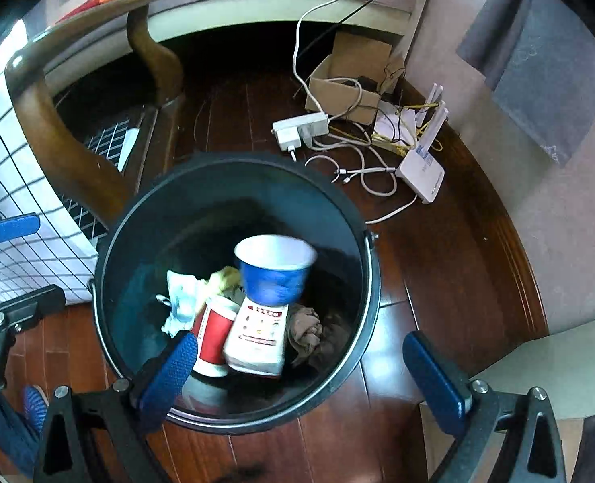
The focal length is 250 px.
Which is nearer to us in this shot, the power strip at [301, 129] or the white carton at [259, 334]?
white carton

If I'm looking through this camera, how far away is the red paper cup at [214, 338], in cm?
23.8

What's the z-distance of the light blue face mask at [180, 302] from the camera, in cm?
24.2

Which is closer: the spot at pixel [284, 461], the black round trash bin at [108, 265]?
black round trash bin at [108, 265]

If I drew a straight line from the white carton at [259, 334] to the red paper cup at [214, 338], how long would it be, in cm?
5.5

Say whether the spot at pixel [175, 220] sits closer to the lens than the spot at pixel [455, 257] does.
Yes

Can you tell how far the spot at pixel [324, 83] is from the camera, in cm?
55.6

